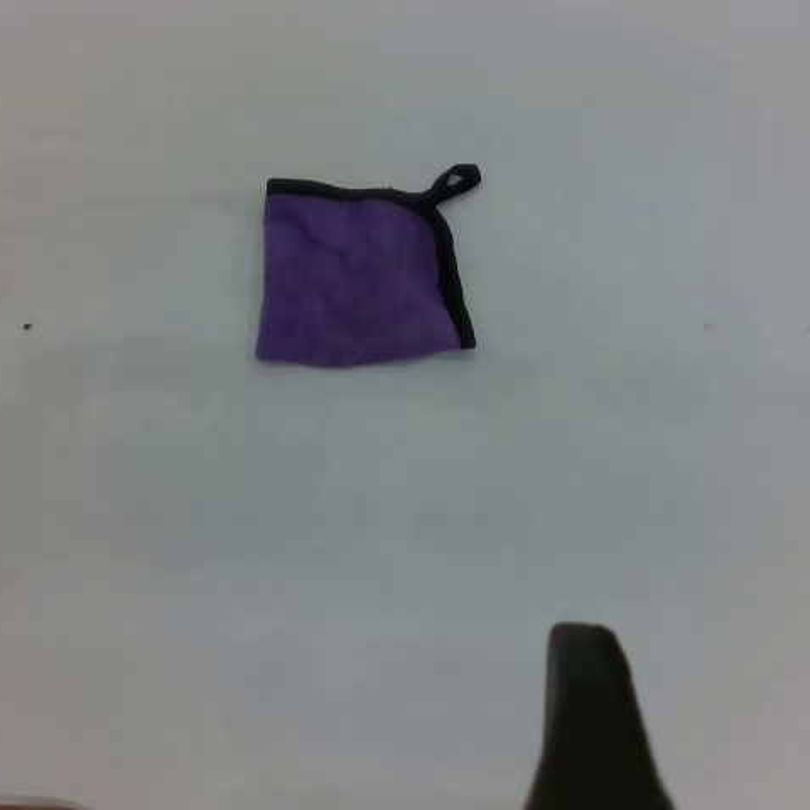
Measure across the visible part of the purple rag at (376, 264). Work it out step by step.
Actual size ≈ 10.6 cm
Edge pixels: (266, 261), (457, 267)
Apparent size = sqrt((457 - 266)^2 + (267 - 261)^2) = 191 px
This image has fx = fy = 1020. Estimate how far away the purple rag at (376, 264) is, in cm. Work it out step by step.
Depth = focal length * actual size / apparent size = 1020 * 10.6 / 191 = 56.6 cm
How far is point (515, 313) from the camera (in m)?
0.569
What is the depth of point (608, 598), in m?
0.491
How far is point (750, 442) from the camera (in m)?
0.532
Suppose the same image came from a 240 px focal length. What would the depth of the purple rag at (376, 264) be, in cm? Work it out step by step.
Depth = focal length * actual size / apparent size = 240 * 10.6 / 191 = 13.3 cm
